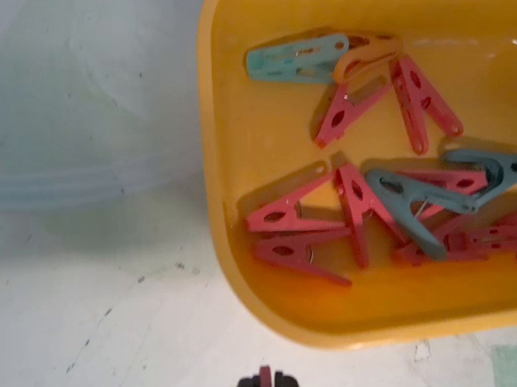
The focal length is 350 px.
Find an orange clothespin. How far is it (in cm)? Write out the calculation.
Position in the image: (371, 50)
Edge pixels: (354, 32), (372, 68)
Size in pixels = sqrt((372 - 354)**2 + (68 - 32)**2) = 40 px
Physical size ~ 2.4 cm
Distance from the camera = focal length * physical size / size in pixels = 350 * 2.4 / 40 = 21.0 cm
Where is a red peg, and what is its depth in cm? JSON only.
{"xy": [285, 252], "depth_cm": 19.2}
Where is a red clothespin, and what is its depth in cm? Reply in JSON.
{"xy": [420, 97], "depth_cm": 21.1}
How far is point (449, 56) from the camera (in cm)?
22.6
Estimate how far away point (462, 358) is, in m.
0.206
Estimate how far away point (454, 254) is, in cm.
20.1
